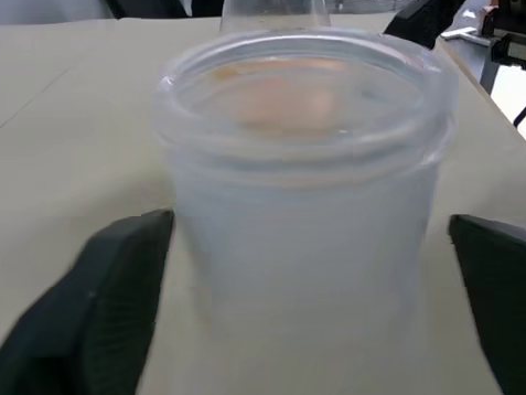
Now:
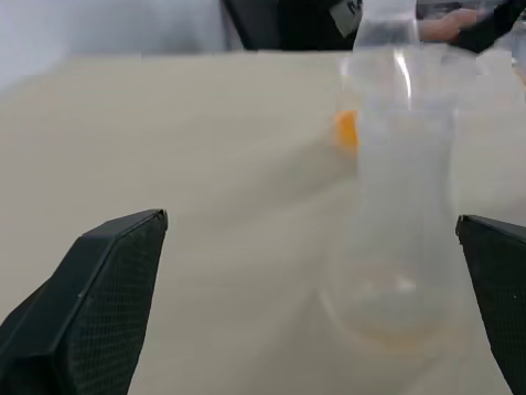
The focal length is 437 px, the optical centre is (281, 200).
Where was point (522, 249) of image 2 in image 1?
on the gripper
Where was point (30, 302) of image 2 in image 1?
on the gripper
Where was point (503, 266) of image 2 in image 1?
on the gripper
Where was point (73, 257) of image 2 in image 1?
on the gripper
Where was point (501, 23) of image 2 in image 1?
moved
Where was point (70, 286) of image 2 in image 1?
on the gripper
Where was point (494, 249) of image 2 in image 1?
on the gripper
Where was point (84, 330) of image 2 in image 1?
on the gripper
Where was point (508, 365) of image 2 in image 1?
on the gripper
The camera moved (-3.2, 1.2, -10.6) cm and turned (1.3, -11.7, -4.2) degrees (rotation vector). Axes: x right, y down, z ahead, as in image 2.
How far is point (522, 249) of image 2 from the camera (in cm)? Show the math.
Same point in image 1: it moves with the camera, so can't triangulate
Depth by eye ≈ 7.7 cm
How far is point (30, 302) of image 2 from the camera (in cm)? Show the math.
Same point in image 1: it moves with the camera, so can't triangulate
Depth by eye ≈ 6.2 cm
